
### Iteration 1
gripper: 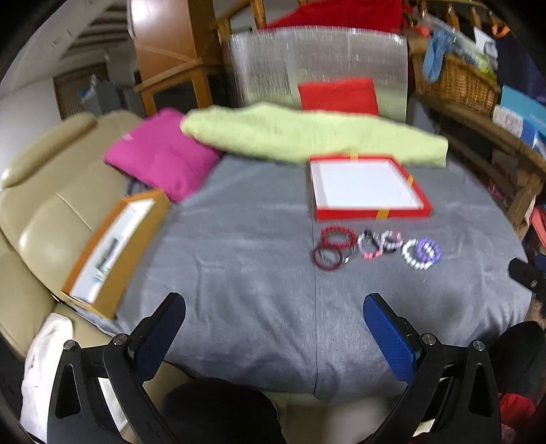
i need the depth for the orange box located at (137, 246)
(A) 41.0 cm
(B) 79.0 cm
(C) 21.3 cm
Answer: (A)

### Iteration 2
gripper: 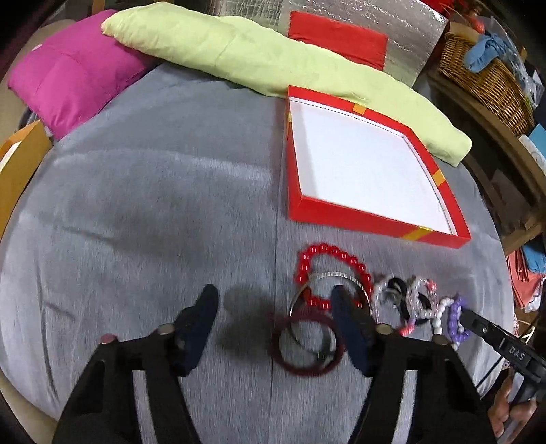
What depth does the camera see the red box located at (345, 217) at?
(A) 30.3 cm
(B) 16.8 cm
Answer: (B)
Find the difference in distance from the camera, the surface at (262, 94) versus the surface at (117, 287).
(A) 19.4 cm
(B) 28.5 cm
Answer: (A)
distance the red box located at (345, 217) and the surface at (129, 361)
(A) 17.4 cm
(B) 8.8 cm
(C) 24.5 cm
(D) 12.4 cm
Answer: (A)

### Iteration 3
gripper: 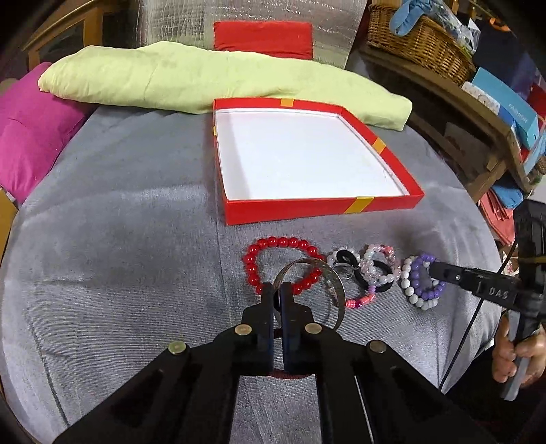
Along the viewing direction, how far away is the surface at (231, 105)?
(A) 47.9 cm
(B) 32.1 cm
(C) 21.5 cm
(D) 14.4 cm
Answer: (B)
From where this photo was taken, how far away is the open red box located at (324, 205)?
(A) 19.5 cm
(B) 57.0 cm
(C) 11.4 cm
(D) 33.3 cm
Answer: (A)
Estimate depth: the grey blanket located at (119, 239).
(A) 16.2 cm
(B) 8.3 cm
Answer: (A)

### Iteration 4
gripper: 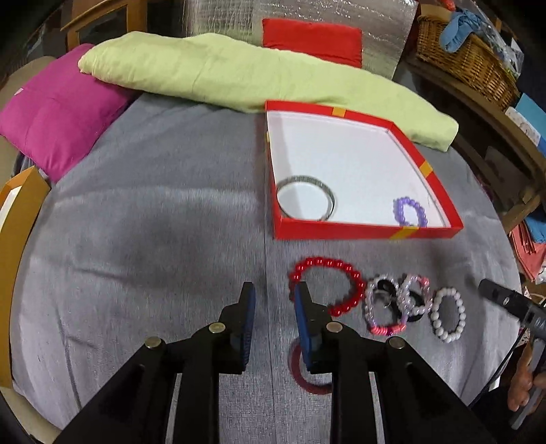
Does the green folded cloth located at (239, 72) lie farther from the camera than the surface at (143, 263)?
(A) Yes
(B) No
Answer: (A)
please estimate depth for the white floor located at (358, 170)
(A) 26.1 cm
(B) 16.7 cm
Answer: (A)
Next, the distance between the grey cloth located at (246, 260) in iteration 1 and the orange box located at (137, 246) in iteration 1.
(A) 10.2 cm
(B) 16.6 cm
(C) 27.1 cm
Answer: (C)
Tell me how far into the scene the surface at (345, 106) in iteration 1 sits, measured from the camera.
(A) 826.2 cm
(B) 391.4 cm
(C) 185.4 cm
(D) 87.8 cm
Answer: (D)
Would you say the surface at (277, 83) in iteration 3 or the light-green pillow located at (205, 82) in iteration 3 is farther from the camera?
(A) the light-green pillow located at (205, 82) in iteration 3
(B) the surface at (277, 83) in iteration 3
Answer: (B)
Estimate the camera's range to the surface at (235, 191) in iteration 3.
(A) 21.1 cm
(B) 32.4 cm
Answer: (A)
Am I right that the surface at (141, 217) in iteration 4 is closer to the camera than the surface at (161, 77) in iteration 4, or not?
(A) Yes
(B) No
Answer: (A)
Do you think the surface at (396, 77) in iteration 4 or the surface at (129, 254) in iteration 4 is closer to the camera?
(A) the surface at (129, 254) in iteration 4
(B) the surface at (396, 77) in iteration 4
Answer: (A)
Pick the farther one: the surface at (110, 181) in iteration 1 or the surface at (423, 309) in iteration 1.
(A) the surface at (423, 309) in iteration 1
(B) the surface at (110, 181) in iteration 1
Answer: (B)
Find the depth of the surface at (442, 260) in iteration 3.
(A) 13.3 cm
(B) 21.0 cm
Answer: (B)
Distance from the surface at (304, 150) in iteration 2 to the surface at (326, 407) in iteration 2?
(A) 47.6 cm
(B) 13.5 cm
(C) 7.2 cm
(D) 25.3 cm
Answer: (D)
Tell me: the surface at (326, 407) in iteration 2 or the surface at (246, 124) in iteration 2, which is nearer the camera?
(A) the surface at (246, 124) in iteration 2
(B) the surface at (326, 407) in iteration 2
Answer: (B)
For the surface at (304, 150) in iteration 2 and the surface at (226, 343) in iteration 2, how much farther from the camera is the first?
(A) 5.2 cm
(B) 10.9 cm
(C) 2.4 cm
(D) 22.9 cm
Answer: (B)
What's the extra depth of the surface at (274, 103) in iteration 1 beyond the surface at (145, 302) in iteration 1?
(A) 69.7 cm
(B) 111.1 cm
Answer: (A)
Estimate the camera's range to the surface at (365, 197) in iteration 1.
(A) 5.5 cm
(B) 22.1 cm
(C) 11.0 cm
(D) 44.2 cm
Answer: (D)
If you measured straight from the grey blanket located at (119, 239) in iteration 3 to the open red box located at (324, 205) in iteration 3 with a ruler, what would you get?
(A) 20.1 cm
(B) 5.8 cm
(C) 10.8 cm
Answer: (A)
